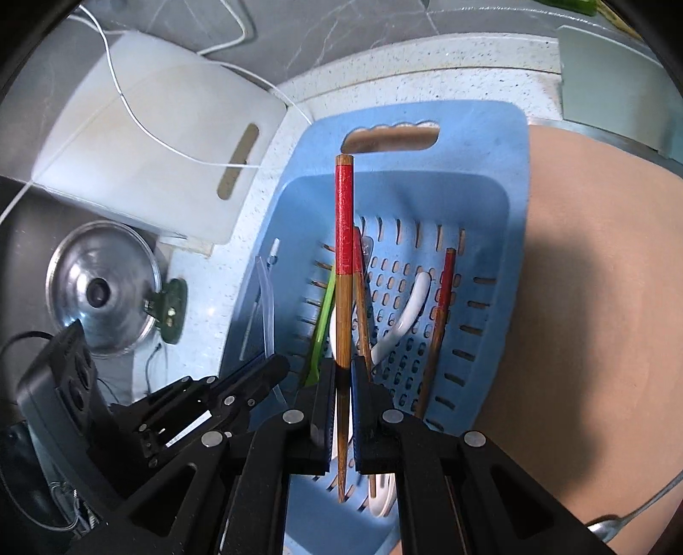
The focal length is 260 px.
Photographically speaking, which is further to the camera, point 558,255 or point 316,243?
point 316,243

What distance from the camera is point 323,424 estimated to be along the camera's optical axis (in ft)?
0.249

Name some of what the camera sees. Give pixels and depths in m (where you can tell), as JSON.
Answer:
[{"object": "basket", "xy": [491, 141], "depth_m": 0.107}, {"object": "steel pot lid", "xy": [103, 290]}]

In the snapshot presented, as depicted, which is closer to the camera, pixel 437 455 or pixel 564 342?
pixel 437 455

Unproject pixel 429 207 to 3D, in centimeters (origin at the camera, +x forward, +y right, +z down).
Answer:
(16.2, 5.8, -5.9)

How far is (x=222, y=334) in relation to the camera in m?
0.338

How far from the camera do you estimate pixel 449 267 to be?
0.178 metres

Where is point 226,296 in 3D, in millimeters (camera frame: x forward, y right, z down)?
(346, -163, 2)

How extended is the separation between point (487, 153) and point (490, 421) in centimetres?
15.4

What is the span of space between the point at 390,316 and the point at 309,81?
0.373 metres

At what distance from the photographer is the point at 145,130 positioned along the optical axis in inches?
8.94

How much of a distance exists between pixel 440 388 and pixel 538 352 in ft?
0.238

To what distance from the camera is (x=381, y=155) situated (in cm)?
14.6

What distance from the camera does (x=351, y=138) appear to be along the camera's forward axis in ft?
0.548

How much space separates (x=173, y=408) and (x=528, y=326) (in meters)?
0.226

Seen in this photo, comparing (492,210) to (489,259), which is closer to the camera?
(492,210)

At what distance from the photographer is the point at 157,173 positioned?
0.871 feet

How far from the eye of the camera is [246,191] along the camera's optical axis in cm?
37.1
